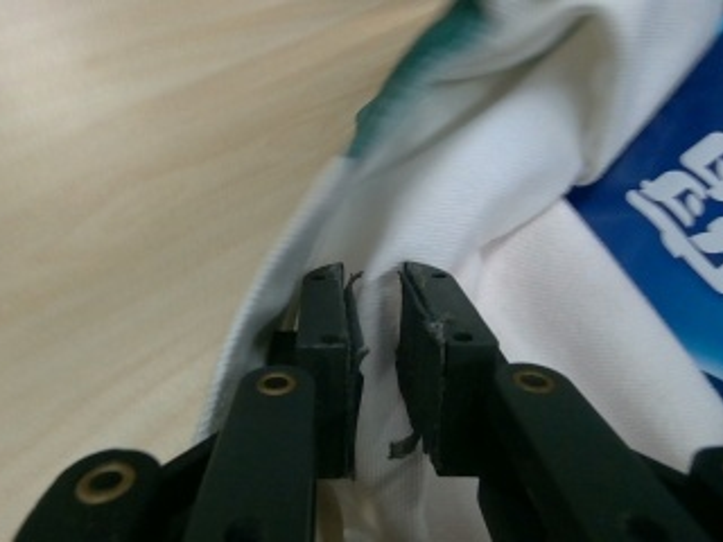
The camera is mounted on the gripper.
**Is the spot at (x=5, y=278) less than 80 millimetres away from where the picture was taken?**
No.

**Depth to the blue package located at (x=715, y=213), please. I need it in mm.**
I'd estimate 134 millimetres.

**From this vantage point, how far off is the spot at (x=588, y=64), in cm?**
Depth: 11.8 centimetres.

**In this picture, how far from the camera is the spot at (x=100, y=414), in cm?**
15.9 centimetres or so.

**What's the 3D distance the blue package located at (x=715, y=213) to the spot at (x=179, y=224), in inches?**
My estimate is 6.9 inches.

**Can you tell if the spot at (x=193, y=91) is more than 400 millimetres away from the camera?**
No.

